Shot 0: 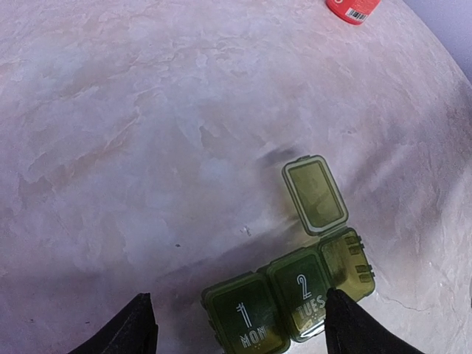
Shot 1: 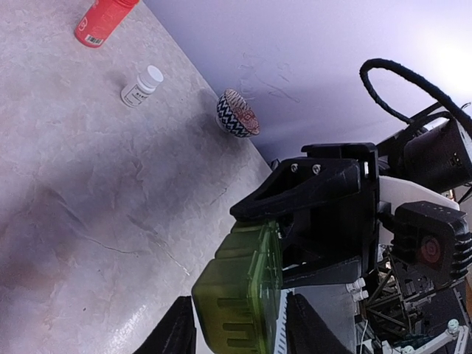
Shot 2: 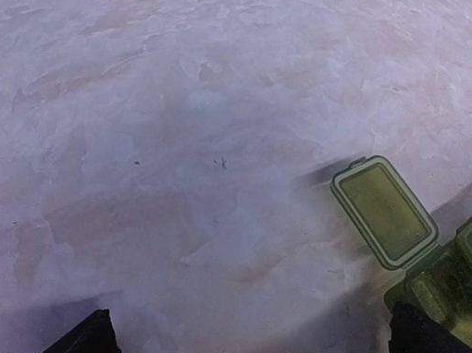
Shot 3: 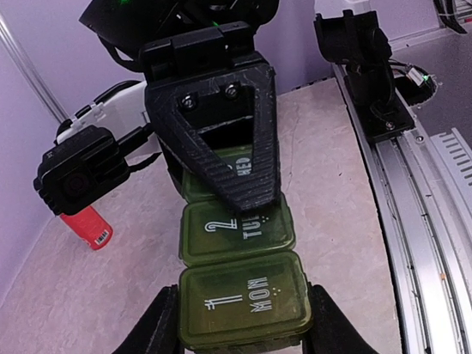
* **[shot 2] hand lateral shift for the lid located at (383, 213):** 5.3 centimeters to the right
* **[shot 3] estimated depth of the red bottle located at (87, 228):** 43.8 centimeters
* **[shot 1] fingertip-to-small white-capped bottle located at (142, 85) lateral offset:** 12.3 centimeters to the left
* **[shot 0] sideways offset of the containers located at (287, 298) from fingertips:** 2.1 centimeters to the right
